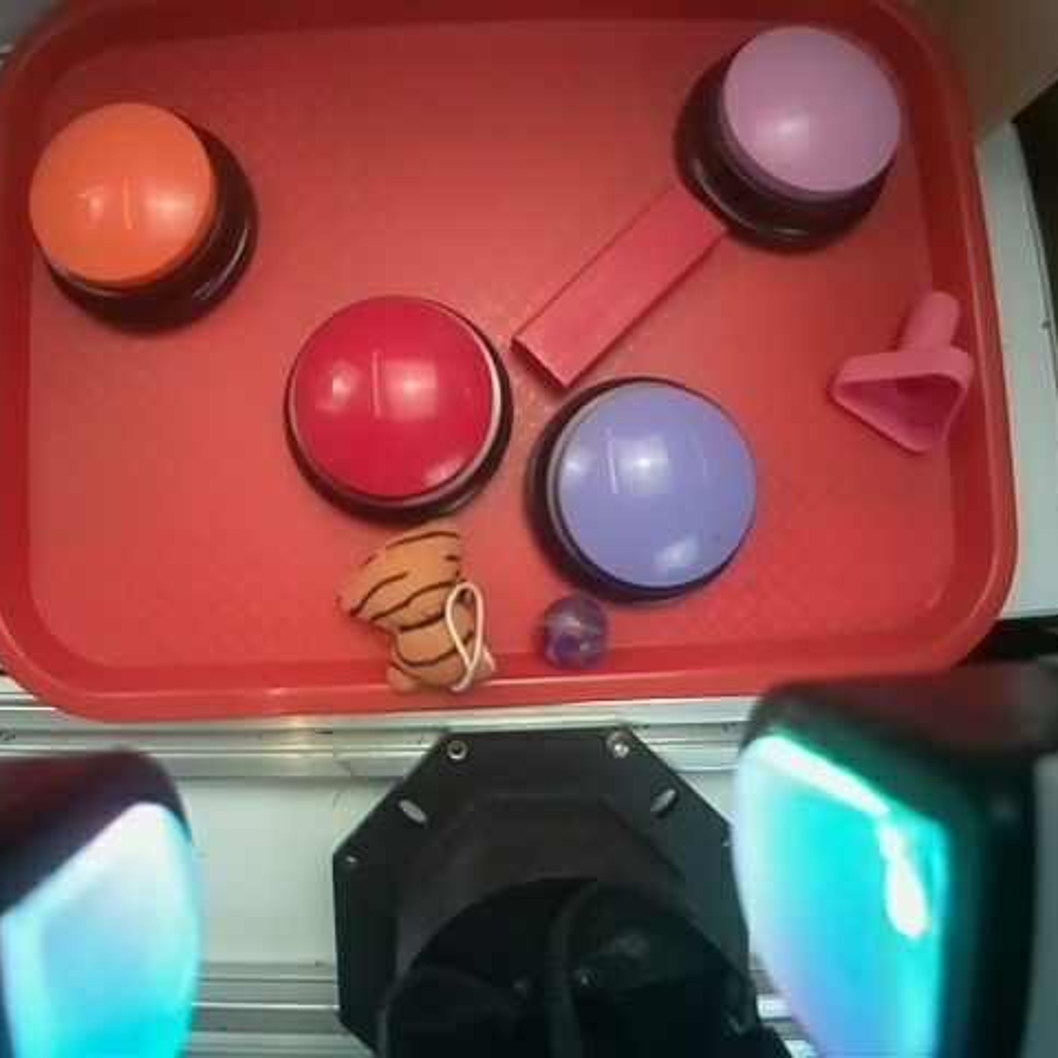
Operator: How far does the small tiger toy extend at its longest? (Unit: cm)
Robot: 5.7 centimetres
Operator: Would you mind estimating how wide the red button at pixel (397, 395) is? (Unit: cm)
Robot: 8.3 centimetres
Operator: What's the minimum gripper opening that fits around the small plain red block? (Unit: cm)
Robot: 2.9 centimetres
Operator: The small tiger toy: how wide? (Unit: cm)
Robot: 3.9 centimetres
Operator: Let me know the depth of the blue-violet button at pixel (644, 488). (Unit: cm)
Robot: 26.5 centimetres
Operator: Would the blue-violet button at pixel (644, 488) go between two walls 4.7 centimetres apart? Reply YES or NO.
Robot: NO
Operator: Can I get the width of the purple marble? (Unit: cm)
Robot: 2.5 centimetres
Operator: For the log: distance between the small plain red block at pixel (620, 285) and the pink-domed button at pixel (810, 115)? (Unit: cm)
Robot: 9.3 centimetres
